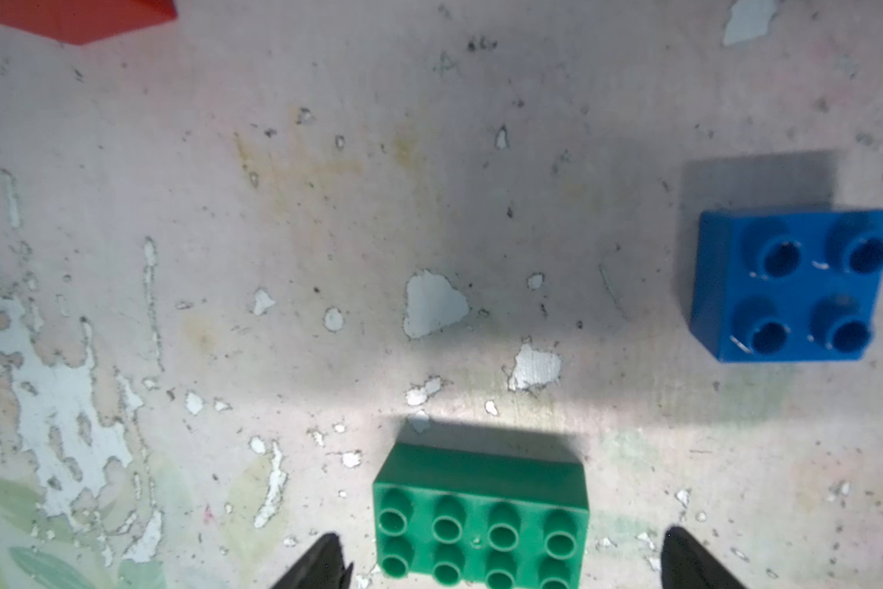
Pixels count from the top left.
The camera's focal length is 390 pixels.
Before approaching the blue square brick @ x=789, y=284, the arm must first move 66 mm to the right and 55 mm up.
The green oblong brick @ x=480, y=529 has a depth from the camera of 119 mm.
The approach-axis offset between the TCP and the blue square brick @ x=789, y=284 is 21 mm.
